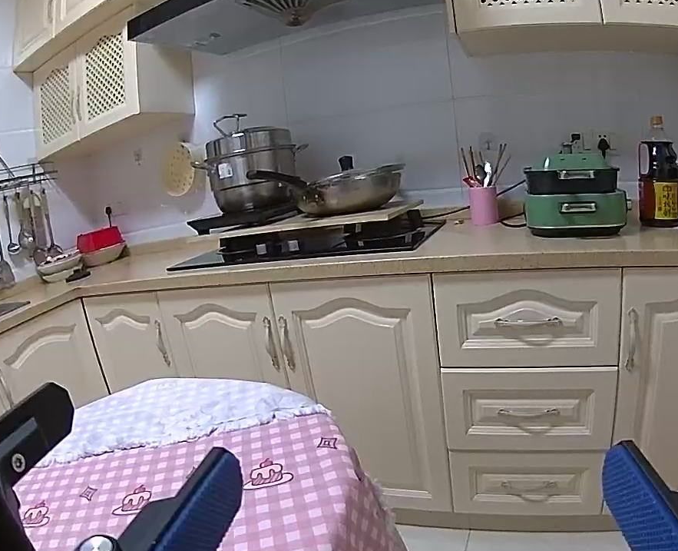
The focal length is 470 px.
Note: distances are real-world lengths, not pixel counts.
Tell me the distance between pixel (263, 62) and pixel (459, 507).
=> About 1.62 m apart.
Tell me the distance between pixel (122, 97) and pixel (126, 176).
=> About 0.55 m apart.
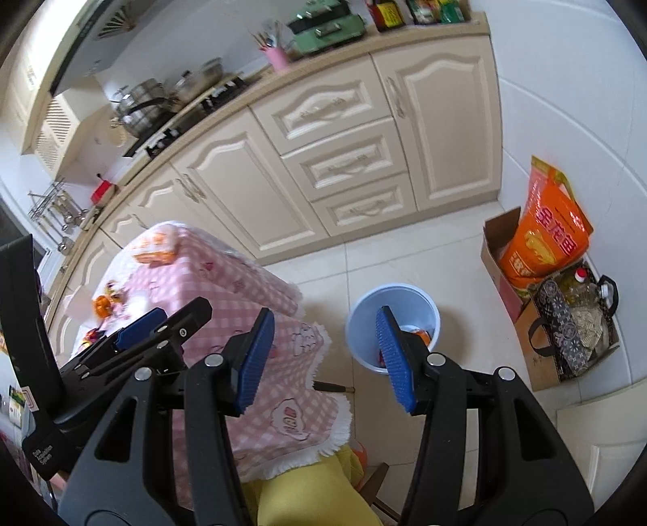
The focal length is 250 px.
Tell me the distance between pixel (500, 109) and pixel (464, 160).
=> About 0.26 m apart.
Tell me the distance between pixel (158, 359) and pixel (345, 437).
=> About 0.33 m apart.
